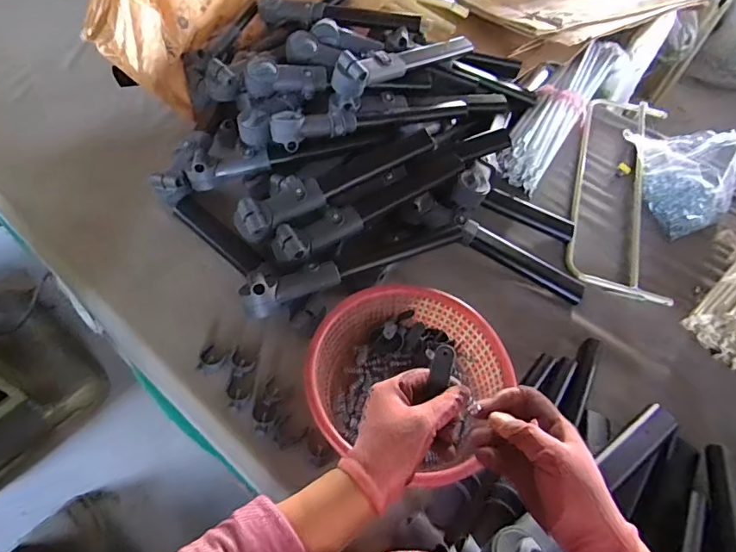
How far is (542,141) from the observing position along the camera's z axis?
3.617ft

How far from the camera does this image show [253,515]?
38.0 centimetres

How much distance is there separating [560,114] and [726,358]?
651 mm

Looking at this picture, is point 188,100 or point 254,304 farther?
point 188,100

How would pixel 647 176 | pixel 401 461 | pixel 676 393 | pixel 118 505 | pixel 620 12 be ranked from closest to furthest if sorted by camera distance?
pixel 401 461
pixel 676 393
pixel 647 176
pixel 118 505
pixel 620 12

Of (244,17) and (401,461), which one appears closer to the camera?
(401,461)

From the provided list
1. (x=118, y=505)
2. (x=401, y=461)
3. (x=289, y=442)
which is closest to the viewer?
(x=401, y=461)

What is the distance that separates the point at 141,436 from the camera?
4.598 feet

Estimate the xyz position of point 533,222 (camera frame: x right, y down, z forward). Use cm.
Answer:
(34.6, -11.3, 100.7)

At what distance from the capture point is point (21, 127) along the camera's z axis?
3.521ft

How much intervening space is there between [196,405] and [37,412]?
0.821 m

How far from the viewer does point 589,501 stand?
0.391 m

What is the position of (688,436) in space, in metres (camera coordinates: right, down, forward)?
(0.535, 0.267, 0.828)

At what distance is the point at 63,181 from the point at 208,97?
1.180ft

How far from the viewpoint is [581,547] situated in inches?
15.67

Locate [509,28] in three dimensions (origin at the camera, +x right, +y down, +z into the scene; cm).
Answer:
(38.6, -67.6, 128.6)

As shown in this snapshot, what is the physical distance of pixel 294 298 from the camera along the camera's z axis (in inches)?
30.51

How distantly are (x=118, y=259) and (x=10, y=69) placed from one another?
0.737 m

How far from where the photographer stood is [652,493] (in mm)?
696

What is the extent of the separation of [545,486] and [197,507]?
45.61 inches

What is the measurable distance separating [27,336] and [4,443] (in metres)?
0.342

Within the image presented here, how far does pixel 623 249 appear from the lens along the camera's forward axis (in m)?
1.030

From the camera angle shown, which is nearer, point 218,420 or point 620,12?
point 218,420
